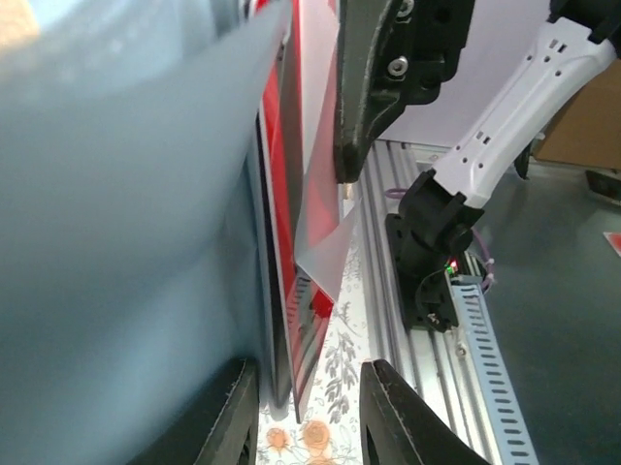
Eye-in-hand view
Say whether the surface at [524, 335] sits closer to the lens than the surface at [451, 91] does. Return a boolean.
Answer: True
Estimate the distance between the camera and the surface at [375, 161].
Answer: 76.4 cm.
Which has more distance from the camera: the surface at [553, 49] or the surface at [571, 322]?
Answer: The surface at [571, 322].
